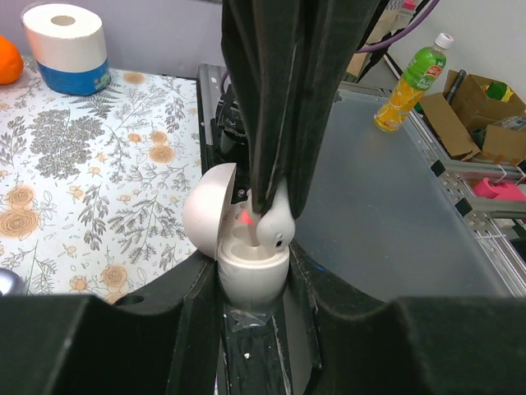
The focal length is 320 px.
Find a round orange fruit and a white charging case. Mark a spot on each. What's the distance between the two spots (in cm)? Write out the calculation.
Round orange fruit: pixel (13, 72), depth: about 52.3 cm
White charging case: pixel (252, 267), depth: about 9.6 cm
Difference in the image plane: about 46.0 cm
Depth difference = 52.3 - 9.6 = 42.7 cm
Distance = sqrt(difference in the image plane^2 + depth difference^2) = sqrt(46.0^2 + 42.7^2) = 62.8 cm
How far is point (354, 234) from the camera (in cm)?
53.3
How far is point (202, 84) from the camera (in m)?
0.68
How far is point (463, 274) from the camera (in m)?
0.54
